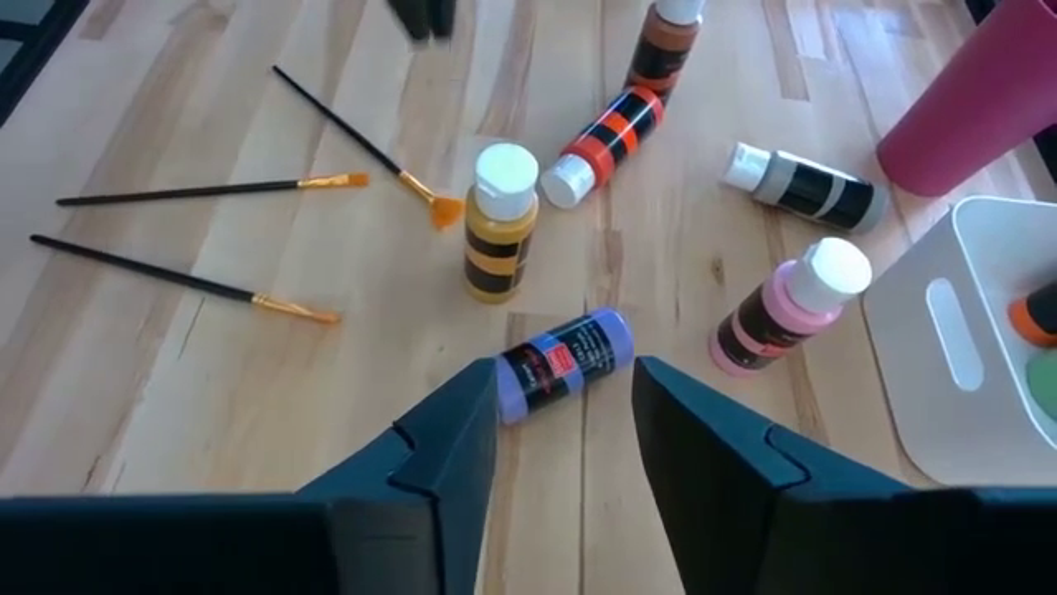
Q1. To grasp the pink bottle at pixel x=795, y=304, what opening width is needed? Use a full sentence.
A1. Side to side, the width of the pink bottle at pixel x=795, y=304 is about 3.1 cm.

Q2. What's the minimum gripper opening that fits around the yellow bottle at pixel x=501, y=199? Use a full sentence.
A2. The width of the yellow bottle at pixel x=501, y=199 is 3.1 cm.

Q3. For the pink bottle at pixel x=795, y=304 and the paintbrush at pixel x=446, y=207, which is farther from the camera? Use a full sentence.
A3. Of the pink bottle at pixel x=795, y=304 and the paintbrush at pixel x=446, y=207, the more distant from the viewpoint is the paintbrush.

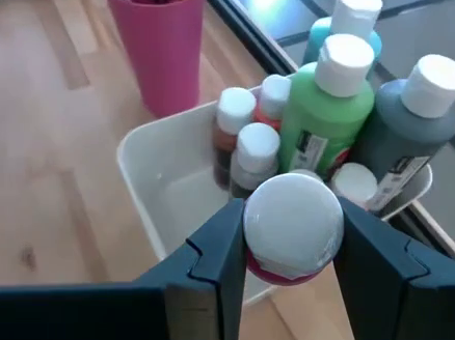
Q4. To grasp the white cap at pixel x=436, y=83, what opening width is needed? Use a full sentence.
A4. Side to side, the width of the white cap at pixel x=436, y=83 is about 2.7 cm.

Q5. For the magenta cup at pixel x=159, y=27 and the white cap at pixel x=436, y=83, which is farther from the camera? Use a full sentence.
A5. Of the magenta cup at pixel x=159, y=27 and the white cap at pixel x=436, y=83, the more distant from the viewpoint is the magenta cup.

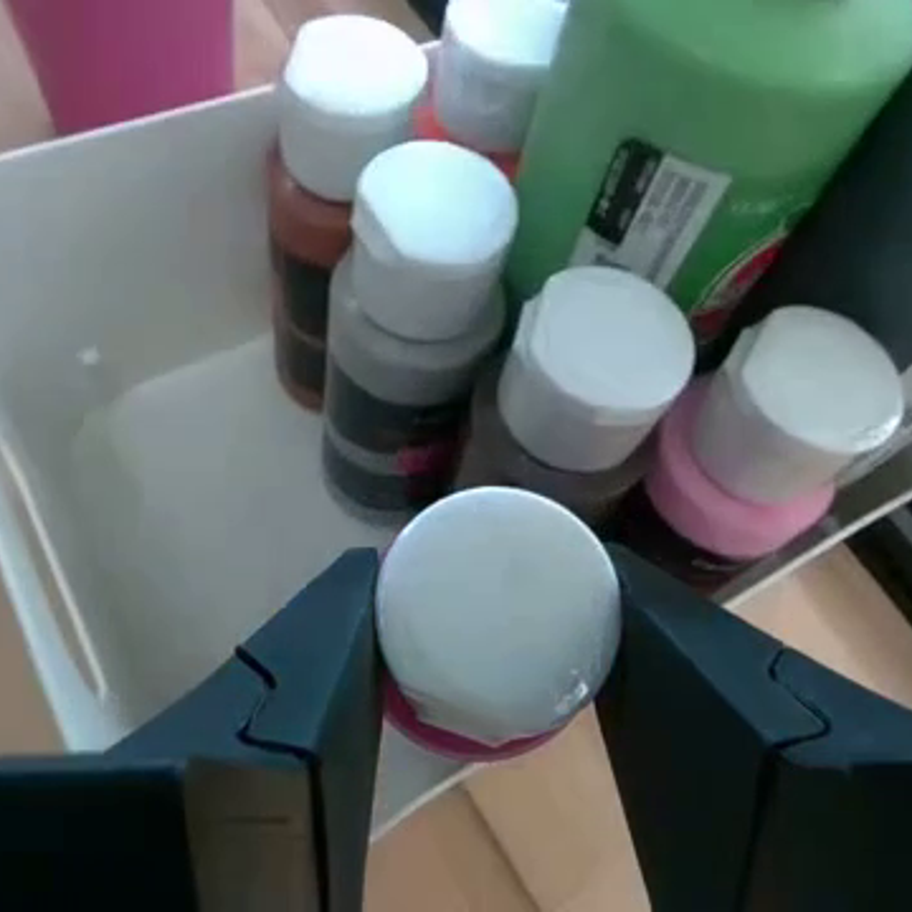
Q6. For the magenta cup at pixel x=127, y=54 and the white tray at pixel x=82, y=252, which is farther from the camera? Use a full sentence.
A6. Of the magenta cup at pixel x=127, y=54 and the white tray at pixel x=82, y=252, the more distant from the viewpoint is the magenta cup.

